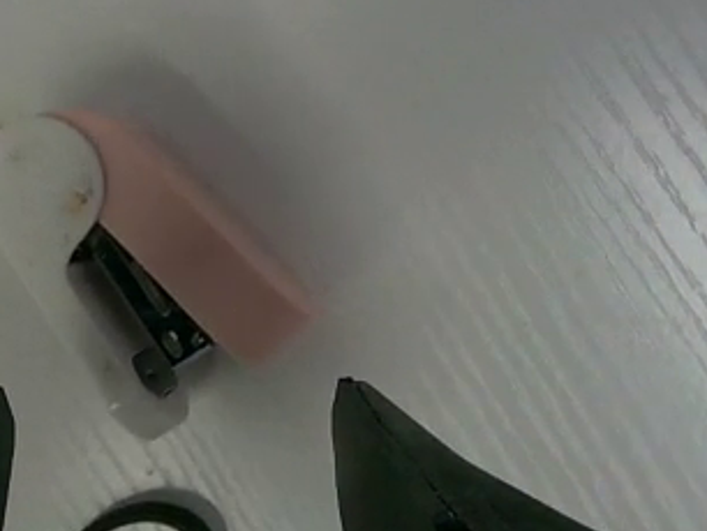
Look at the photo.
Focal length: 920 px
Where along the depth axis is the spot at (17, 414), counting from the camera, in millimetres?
198 mm
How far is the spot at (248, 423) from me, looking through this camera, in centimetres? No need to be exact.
19 cm
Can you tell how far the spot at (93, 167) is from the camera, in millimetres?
167 mm
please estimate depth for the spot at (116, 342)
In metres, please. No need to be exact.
0.17 m
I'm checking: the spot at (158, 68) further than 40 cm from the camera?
No
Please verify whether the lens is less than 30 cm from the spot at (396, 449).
Yes
